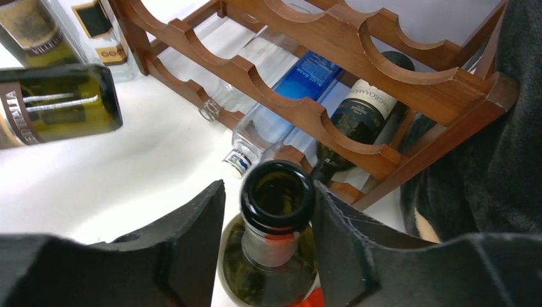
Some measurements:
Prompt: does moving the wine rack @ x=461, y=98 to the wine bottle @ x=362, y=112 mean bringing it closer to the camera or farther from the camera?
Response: farther

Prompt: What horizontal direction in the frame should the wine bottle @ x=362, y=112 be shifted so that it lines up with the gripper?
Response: left

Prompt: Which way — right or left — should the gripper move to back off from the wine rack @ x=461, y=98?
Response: left

